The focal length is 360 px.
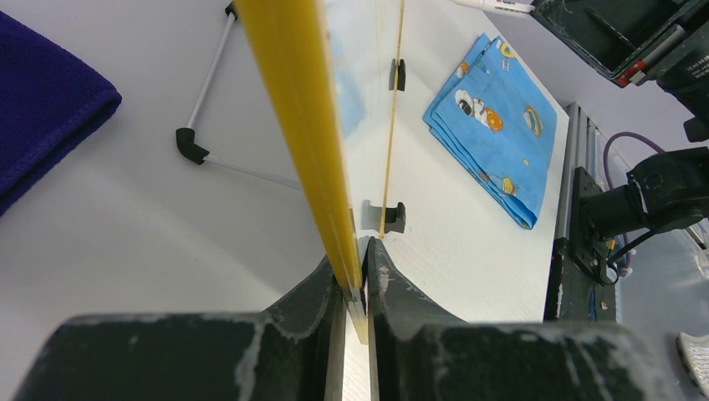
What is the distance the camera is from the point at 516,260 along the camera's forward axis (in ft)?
1.284

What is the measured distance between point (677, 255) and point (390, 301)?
89.1 cm

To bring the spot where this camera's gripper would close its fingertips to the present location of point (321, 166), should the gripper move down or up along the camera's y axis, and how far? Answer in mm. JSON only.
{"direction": "up", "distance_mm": 24}

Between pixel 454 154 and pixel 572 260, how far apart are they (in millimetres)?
214

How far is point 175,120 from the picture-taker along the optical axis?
234 millimetres

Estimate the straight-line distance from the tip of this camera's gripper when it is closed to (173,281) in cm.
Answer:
11.6

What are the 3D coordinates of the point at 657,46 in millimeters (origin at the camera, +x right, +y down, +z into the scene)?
(216, -113, 260)

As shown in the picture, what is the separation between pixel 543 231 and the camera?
44.6 centimetres

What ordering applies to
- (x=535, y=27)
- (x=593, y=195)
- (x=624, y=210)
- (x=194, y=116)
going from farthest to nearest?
(x=535, y=27) → (x=593, y=195) → (x=624, y=210) → (x=194, y=116)

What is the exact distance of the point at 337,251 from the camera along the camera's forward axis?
84 mm

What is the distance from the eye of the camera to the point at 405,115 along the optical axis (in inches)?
14.82

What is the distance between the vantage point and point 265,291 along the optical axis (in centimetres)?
22.6

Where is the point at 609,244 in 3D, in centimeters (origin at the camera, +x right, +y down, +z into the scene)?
(35.4, 6.1, 50.9)

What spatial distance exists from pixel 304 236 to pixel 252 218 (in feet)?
0.128

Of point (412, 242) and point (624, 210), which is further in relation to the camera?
point (624, 210)

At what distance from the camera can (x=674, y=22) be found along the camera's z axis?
25.5cm

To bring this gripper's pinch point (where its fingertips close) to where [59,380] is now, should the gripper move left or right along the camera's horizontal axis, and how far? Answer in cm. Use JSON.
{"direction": "left", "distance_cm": 2.4}

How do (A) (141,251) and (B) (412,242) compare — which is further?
(B) (412,242)

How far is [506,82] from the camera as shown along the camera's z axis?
1.728ft

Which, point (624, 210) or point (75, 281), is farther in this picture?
point (624, 210)

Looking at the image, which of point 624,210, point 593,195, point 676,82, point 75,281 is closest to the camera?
point 75,281

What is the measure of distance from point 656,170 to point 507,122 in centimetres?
18.2

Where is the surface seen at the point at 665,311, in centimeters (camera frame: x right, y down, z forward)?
(49.0, 17.6, 57.4)

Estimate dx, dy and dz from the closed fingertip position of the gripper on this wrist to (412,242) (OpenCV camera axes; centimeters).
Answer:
(4.7, 1.7, 16.5)

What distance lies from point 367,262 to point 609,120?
79.9 centimetres

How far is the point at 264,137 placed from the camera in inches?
10.58

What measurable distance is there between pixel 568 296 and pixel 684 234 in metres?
0.602
